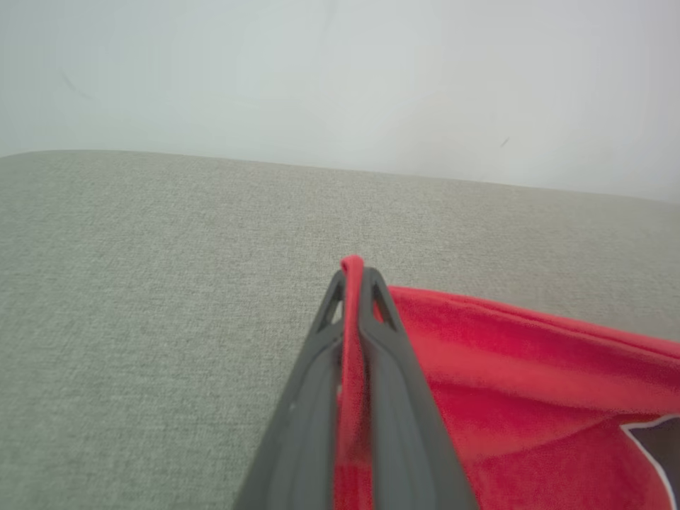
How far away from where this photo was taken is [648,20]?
1.343ft

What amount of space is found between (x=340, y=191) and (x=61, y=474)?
248 millimetres

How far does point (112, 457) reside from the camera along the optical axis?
0.405 ft

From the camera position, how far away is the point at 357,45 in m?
0.419

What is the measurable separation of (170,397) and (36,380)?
0.059m

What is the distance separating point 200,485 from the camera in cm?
11.9

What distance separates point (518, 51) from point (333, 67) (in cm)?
23.5

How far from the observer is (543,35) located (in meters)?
0.419

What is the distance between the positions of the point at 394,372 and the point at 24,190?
12.88 inches

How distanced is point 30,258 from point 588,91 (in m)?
0.629

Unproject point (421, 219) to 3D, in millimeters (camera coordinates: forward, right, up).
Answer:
(274, 66, 28)

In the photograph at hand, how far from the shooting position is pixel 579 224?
0.999 ft

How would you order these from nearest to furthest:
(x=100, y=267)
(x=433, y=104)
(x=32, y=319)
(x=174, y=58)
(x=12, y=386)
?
1. (x=12, y=386)
2. (x=32, y=319)
3. (x=100, y=267)
4. (x=174, y=58)
5. (x=433, y=104)

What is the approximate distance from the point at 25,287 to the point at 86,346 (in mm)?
62

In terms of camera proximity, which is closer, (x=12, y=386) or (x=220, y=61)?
(x=12, y=386)

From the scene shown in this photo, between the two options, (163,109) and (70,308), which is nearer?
(70,308)

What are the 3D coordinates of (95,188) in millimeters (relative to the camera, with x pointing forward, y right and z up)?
(268, -189, 51)

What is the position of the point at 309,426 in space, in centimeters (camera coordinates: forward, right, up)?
(6.1, -0.6, -3.1)

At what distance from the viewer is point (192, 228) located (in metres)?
0.233

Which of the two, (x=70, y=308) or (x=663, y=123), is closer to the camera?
(x=70, y=308)

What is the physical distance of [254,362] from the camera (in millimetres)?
158

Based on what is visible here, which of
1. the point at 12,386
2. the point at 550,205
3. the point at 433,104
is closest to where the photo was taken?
the point at 12,386

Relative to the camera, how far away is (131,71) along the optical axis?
1.378ft
